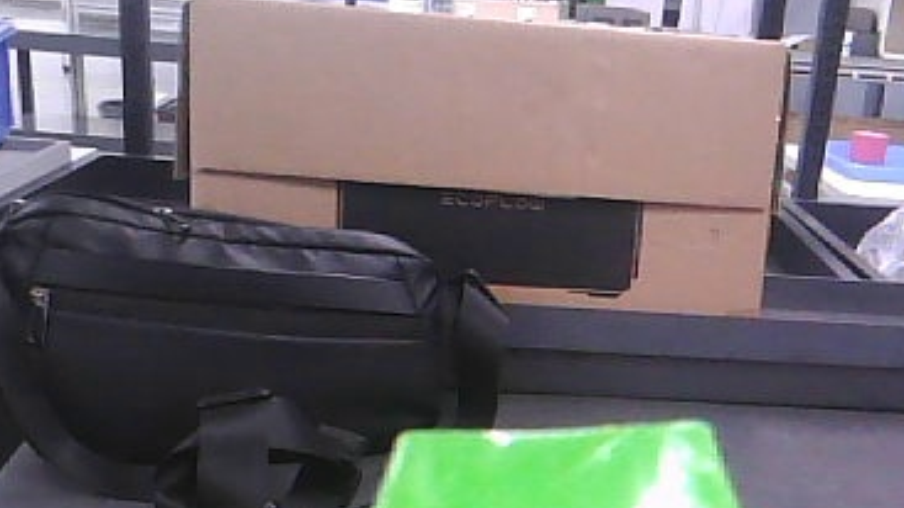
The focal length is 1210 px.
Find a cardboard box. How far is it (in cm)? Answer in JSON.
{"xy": [589, 163], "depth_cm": 91.9}
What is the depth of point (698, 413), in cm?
96.3
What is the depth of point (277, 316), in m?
0.782
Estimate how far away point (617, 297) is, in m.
0.954
